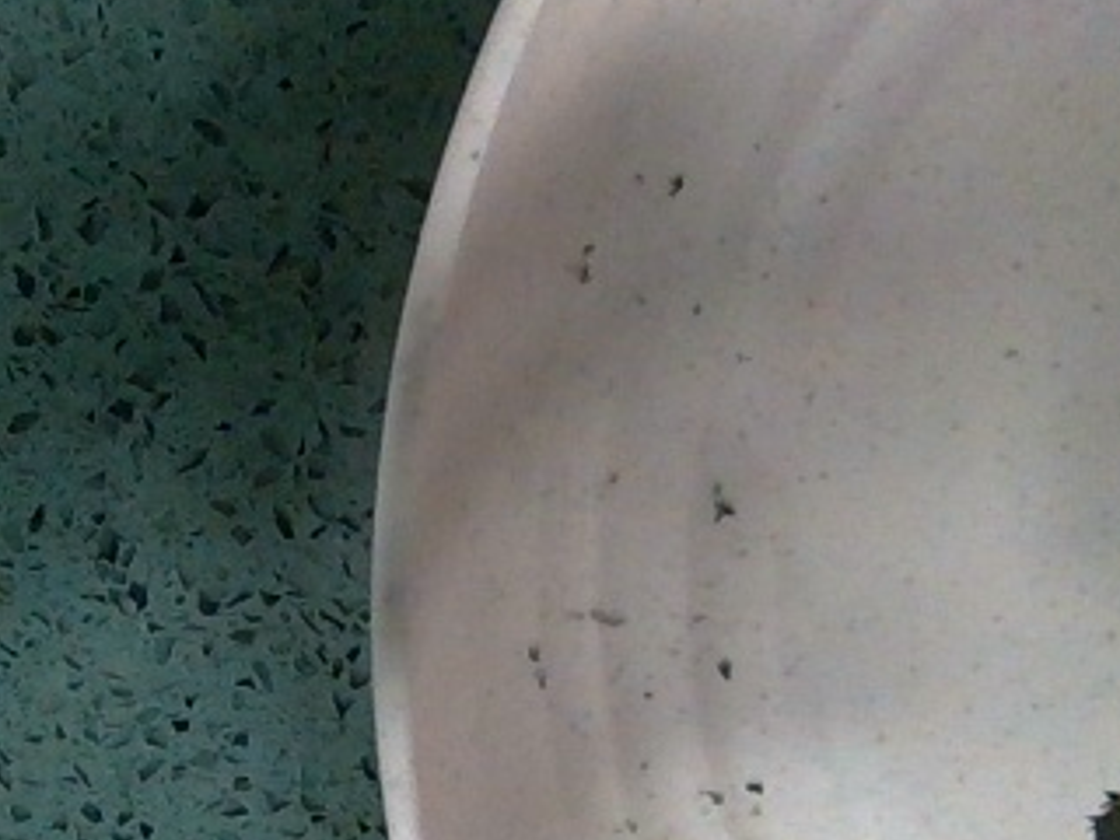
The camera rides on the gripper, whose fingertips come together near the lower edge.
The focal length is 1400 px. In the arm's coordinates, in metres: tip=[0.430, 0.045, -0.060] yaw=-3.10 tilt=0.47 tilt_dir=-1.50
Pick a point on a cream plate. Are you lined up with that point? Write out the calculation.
Cream plate: at (953, 404)
Where the gripper would land: (493, 777)
Gap right in the picture ≈ 0.043 m
Gap up in the picture ≈ 0.033 m
Picture right, in the arm's axes = (cos(yaw), sin(yaw)) = (cos(-3.10), sin(-3.10)) = (-0.999, -0.042)
Picture up, in the arm's axes = (-sin(yaw), cos(yaw)) = (0.042, -0.999)
Move = gap right · picture right + gap up · picture up = 0.043 · (-0.999, -0.042) + 0.033 · (0.042, -0.999) = (-0.042, -0.035) m
New position = tip + move = (0.430, 0.045) + (-0.042, -0.035) = (0.388, 0.010) m
Length of the move = √((-0.042)² + (-0.035)²) = 0.055 m
Lined up (within 0.02 m)? 0.055 ≥ 0.02, so no
